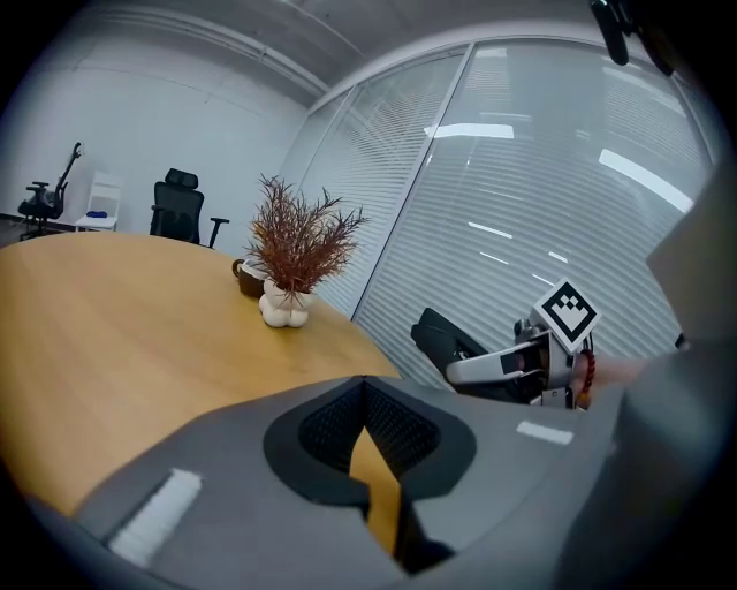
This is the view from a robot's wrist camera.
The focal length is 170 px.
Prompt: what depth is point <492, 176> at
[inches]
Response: 15.5

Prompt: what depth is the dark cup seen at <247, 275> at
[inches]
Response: 14.0

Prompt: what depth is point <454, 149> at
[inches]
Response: 18.6

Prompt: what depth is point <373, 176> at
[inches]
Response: 27.8

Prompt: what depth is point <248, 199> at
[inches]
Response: 71.3

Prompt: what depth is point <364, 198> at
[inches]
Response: 28.4

